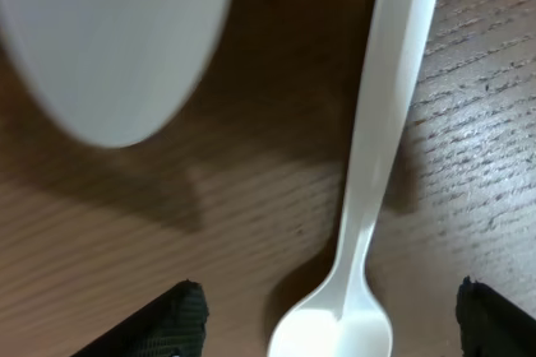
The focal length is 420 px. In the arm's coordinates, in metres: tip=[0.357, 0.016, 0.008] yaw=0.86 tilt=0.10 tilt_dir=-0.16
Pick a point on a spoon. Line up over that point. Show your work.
Spoon: at (331, 341)
Going straight down, the gripper lands at: (320, 246)
Offset right in the picture ~ 0.003 m
Offset up in the picture ~ -0.028 m
Picture right, in the arm's axes = (cos(yaw), sin(yaw)) = (cos(0.86), sin(0.86)) = (0.652, 0.758)
Picture up, in the arm's axes = (-sin(yaw), cos(yaw)) = (-0.758, 0.652)
Move = offset right * picture right + offset up * picture up = 0.003 * (0.652, 0.758) + (-0.028) * (-0.758, 0.652) = (0.023, -0.016) m
Goal = tip + move = (0.357, 0.016) + (0.023, -0.016) = (0.380, 0.000) m
Length of the move = sqrt(0.023**2 + (-0.016)**2) = 0.028 m
Lined up before the move (within 0.02 m)? 0.028 >= 0.02, so no
